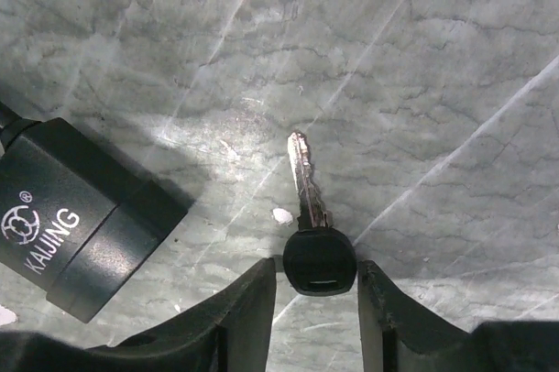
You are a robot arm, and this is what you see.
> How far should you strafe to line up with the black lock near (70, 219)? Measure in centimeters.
7.1 left
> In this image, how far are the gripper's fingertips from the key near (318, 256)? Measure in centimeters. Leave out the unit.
0.9
